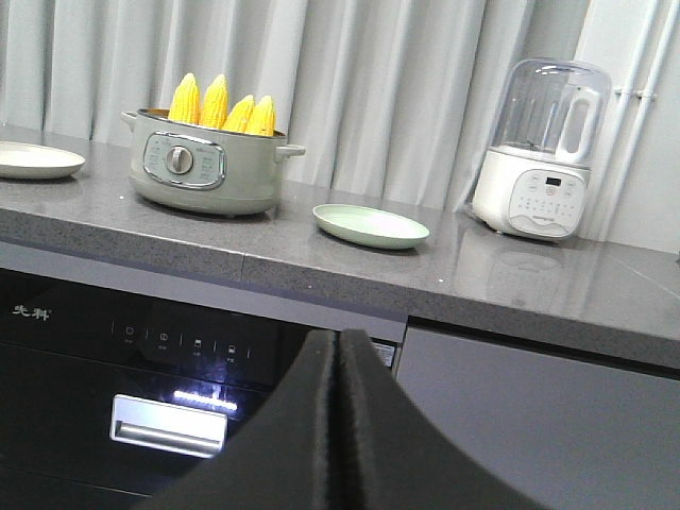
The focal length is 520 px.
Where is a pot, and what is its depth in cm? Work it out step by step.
Position in the image: (189, 167)
Edges: (132, 151), (280, 180)
Span in pixels = √((280 - 132)² + (180 - 151)²) = 151 px
Actual span ≈ 22.7 cm
Depth = focal length × actual span / span in pixels = 520 × 22.7 / 151 = 78.2 cm
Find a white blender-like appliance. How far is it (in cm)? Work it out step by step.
Position in the image: (534, 175)
Edges: (521, 235), (560, 61)
Span in pixels = √((560 - 521)² + (235 - 61)²) = 178 px
Actual span ≈ 35.7 cm
Depth = focal length × actual span / span in pixels = 520 × 35.7 / 178 = 104.3 cm
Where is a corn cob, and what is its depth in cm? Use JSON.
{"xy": [214, 112], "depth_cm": 92.0}
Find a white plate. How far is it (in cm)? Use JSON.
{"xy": [388, 238], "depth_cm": 79.3}
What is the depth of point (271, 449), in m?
0.070
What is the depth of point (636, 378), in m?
0.692
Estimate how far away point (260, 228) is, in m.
0.803
